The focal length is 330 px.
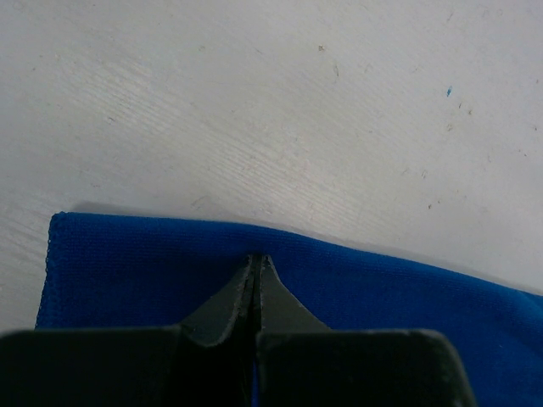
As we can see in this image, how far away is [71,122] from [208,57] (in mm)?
61

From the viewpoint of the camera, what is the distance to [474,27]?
181 millimetres

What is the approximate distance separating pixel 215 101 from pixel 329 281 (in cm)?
9.9

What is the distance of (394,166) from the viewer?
17.2 cm

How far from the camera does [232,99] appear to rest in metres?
0.145

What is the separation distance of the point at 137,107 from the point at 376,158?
0.374 feet

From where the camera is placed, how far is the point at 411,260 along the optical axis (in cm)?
17.9

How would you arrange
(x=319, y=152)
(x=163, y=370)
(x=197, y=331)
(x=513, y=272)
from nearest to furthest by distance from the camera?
(x=163, y=370), (x=197, y=331), (x=319, y=152), (x=513, y=272)

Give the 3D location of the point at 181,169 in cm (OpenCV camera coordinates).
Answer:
(-4.1, -1.6, 14.1)

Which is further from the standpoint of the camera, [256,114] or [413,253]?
[413,253]

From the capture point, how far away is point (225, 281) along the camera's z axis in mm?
147

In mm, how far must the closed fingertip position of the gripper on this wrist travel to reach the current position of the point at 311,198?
39

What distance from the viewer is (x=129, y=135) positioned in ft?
0.441

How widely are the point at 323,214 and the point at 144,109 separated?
0.093 meters

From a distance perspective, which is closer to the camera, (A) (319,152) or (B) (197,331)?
(B) (197,331)

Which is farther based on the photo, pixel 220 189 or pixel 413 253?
pixel 413 253

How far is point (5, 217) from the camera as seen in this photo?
0.124 metres

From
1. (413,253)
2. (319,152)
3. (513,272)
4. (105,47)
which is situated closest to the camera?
(105,47)

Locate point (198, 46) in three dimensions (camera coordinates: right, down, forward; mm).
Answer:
(-33, -68, 139)

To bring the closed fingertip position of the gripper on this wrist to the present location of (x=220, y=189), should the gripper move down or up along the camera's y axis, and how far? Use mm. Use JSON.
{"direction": "up", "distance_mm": 32}

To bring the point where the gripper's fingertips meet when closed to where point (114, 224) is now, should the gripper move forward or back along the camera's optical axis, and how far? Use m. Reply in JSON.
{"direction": "back", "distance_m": 0.018}

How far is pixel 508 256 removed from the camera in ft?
0.663

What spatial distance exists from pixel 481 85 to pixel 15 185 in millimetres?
231

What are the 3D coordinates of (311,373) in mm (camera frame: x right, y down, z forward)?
(3, 16, 31)

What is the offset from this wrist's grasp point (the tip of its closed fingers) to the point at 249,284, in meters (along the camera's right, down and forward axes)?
(-0.001, 0.001, -0.041)

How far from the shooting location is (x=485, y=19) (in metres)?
0.182

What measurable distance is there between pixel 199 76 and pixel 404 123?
0.105 m
